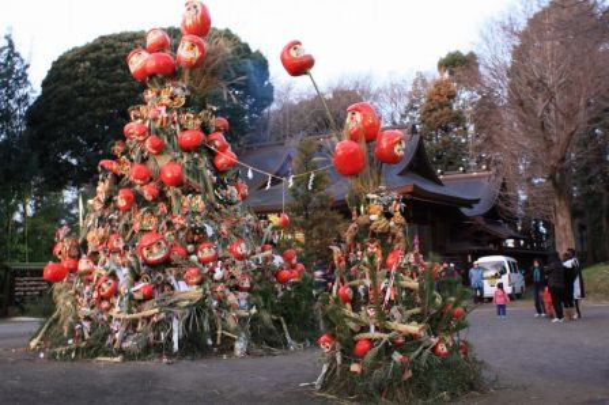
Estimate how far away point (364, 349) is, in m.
6.809
